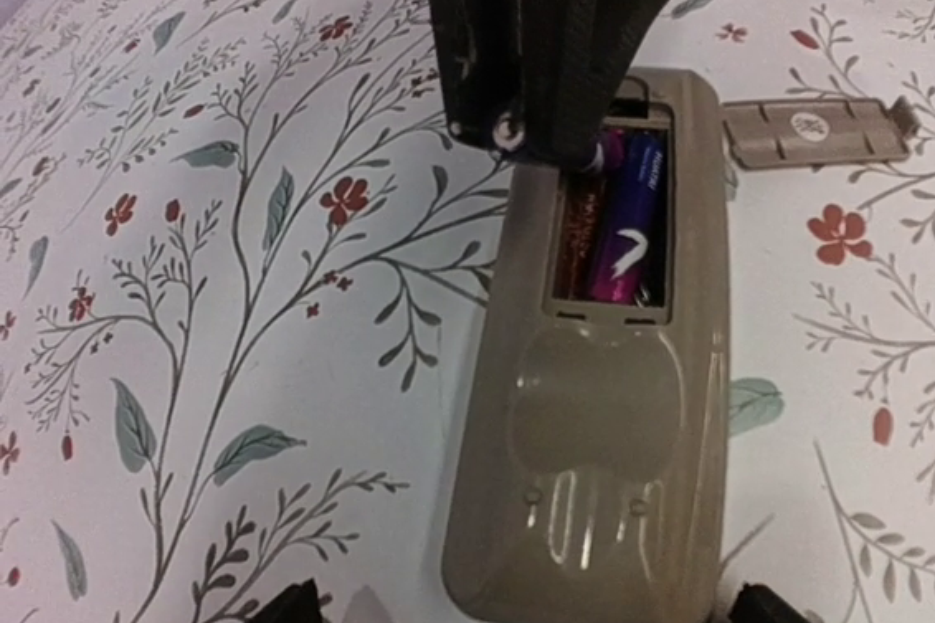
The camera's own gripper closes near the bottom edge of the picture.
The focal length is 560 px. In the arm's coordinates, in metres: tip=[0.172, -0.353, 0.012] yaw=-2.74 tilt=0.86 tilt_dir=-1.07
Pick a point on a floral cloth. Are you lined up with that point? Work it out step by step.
Floral cloth: at (248, 225)
Where the gripper would land if lowered straight down: (526, 619)
Error right in the picture ≈ -0.083 m
Error up in the picture ≈ 0.098 m
Picture right, in the arm's axes = (cos(yaw), sin(yaw)) = (cos(-2.74), sin(-2.74)) = (-0.920, -0.391)
Picture up, in the arm's axes = (-sin(yaw), cos(yaw)) = (0.391, -0.920)
Move = error right * picture right + error up * picture up = -0.083 * (-0.920, -0.391) + 0.098 * (0.391, -0.920) = (0.115, -0.058) m
Goal = tip + move = (0.172, -0.353) + (0.115, -0.058) = (0.287, -0.411) m
Distance to move = sqrt(0.115^2 + (-0.058)^2) = 0.129 m
Lined up (within 0.02 m)? 0.129 >= 0.02, so no
